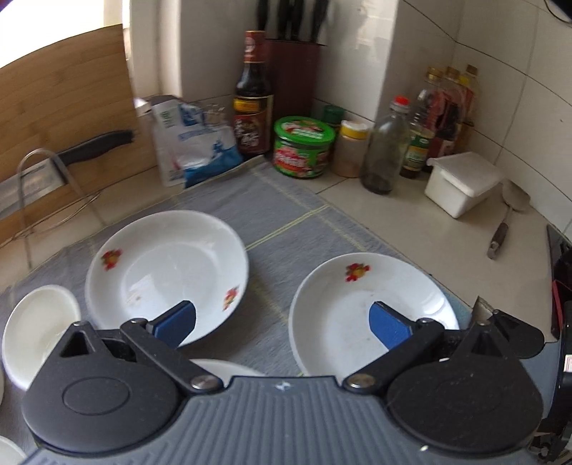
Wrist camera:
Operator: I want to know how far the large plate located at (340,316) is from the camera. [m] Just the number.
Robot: 0.279
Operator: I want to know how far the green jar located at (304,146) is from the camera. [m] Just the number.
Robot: 0.427
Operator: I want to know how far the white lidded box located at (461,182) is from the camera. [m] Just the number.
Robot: 0.414
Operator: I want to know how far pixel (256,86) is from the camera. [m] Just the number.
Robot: 0.393
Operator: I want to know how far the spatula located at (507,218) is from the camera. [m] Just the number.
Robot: 0.505
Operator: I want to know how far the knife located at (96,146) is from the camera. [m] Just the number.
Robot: 0.281
